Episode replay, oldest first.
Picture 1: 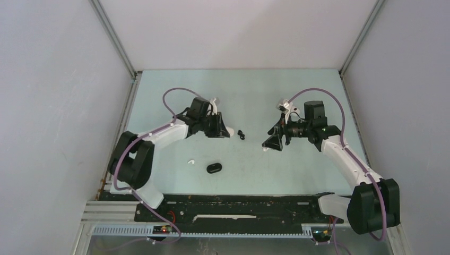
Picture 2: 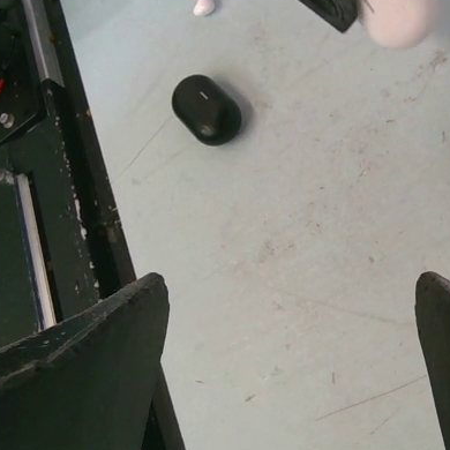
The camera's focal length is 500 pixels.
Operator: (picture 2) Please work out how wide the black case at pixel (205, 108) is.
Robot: It measures about 3.9 cm.
